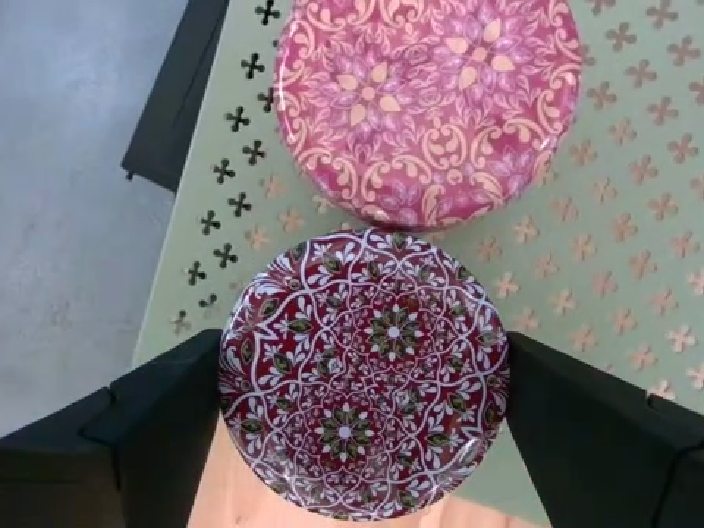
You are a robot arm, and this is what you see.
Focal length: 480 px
further back: the dark red patterned disc near (364, 373) or the point at (62, 154): the point at (62, 154)
depth offset the point at (128, 106) relative to the point at (354, 147): 1.030m
greater camera distance (the point at (610, 462), the point at (9, 379)): the point at (9, 379)
